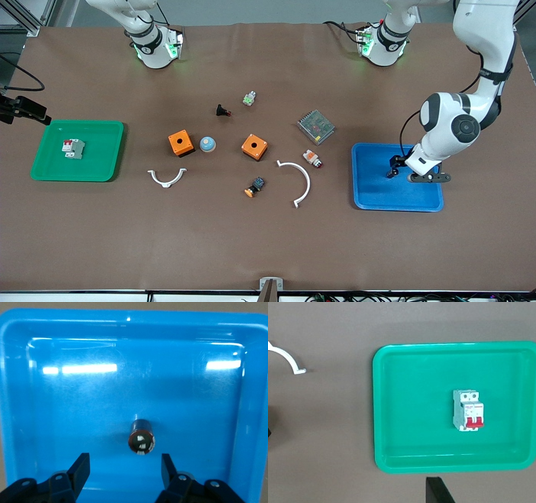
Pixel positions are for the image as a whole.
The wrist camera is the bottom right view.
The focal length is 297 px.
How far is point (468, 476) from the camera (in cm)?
63.6
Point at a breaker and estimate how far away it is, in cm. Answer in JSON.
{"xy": [468, 410], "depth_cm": 54.6}
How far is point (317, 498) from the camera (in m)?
0.645
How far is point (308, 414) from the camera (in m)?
0.612
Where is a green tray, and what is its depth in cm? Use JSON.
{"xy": [388, 421], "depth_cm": 61.6}
